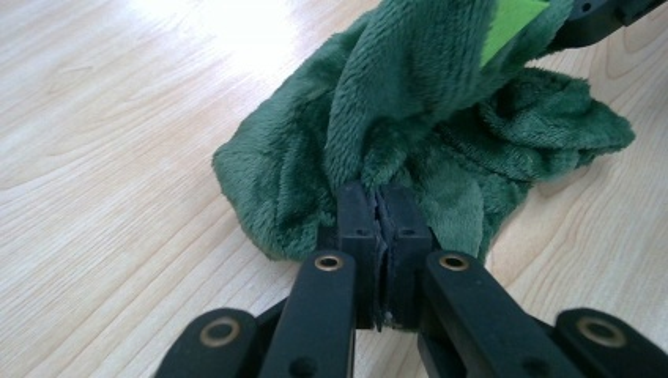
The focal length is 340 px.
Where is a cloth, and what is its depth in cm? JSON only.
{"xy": [391, 111], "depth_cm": 10.9}
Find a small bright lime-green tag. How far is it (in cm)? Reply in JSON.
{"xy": [504, 32], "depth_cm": 11.4}
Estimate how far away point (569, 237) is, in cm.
15.2
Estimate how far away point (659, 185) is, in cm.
16.1
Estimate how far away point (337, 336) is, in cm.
5.3
